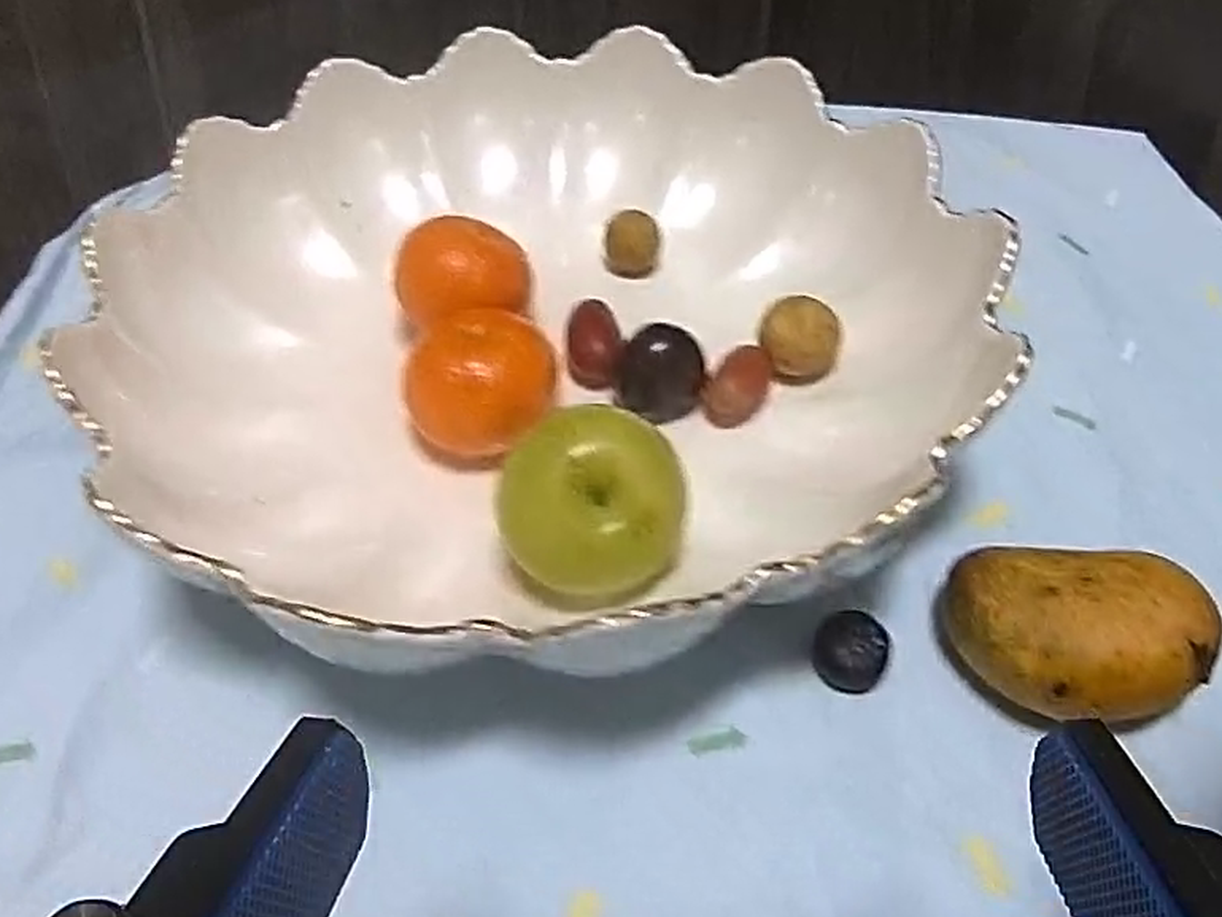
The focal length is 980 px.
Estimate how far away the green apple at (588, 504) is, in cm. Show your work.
Real size ≈ 4.5 cm
Edges: (498, 504), (685, 504)
Apparent size = 685 − 498 = 187 px
Depth = focal length × real size / apparent size = 980 × 4.5 / 187 = 23.6 cm
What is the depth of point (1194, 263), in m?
0.384
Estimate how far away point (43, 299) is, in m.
0.332
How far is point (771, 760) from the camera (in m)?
0.231
